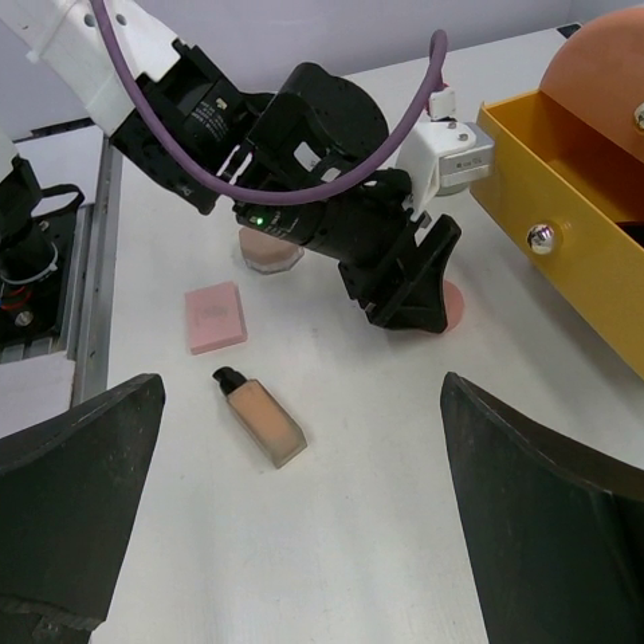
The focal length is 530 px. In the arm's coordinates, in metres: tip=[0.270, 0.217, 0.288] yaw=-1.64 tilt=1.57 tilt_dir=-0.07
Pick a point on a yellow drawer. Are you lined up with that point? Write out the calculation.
Yellow drawer: pixel (623, 298)
Where the gripper would land, going straight down: (353, 602)
Offset right in the picture ≈ 0.174 m
Offset up in the picture ≈ 0.134 m
Picture right, in the arm's axes = (cos(yaw), sin(yaw)) = (cos(-1.64), sin(-1.64)) = (-0.069, -0.998)
Picture up, in the arm's axes = (-sin(yaw), cos(yaw)) = (0.998, -0.069)
Move = offset right × picture right + offset up × picture up = 0.174 × (-0.069, -0.998) + 0.134 × (0.998, -0.069) = (0.122, -0.183) m
Target = tip + move = (0.270, 0.217) + (0.122, -0.183) = (0.392, 0.034) m
Distance to move = √(0.122² + (-0.183)²) = 0.220 m
Lined up (within 0.02 m)? 0.220 ≥ 0.02, so no
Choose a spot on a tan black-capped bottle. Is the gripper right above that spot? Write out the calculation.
Tan black-capped bottle: pixel (271, 425)
Where the gripper would land, going straight down: (353, 602)
Offset right in the picture ≈ -0.060 m
Offset up in the picture ≈ 0.121 m
Picture right, in the arm's axes = (cos(yaw), sin(yaw)) = (cos(-1.64), sin(-1.64)) = (-0.069, -0.998)
Picture up, in the arm's axes = (-sin(yaw), cos(yaw)) = (0.998, -0.069)
Move = offset right × picture right + offset up × picture up = -0.060 × (-0.069, -0.998) + 0.121 × (0.998, -0.069) = (0.125, 0.052) m
Target = tip + move = (0.270, 0.217) + (0.125, 0.052) = (0.395, 0.269) m
Distance to move = √(0.125² + 0.052²) = 0.135 m
Lined up (within 0.02 m)? 0.135 ≥ 0.02, so no
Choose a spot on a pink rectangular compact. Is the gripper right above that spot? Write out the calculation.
Pink rectangular compact: pixel (213, 309)
Where the gripper would land, going straight down: (353, 602)
Offset right in the picture ≈ -0.131 m
Offset up in the picture ≈ 0.264 m
Picture right, in the arm's axes = (cos(yaw), sin(yaw)) = (cos(-1.64), sin(-1.64)) = (-0.069, -0.998)
Picture up, in the arm's axes = (-sin(yaw), cos(yaw)) = (0.998, -0.069)
Move = offset right × picture right + offset up × picture up = -0.131 × (-0.069, -0.998) + 0.264 × (0.998, -0.069) = (0.273, 0.113) m
Target = tip + move = (0.270, 0.217) + (0.273, 0.113) = (0.543, 0.330) m
Distance to move = √(0.273² + 0.113²) = 0.295 m
Lined up (within 0.02 m)? 0.295 ≥ 0.02, so no
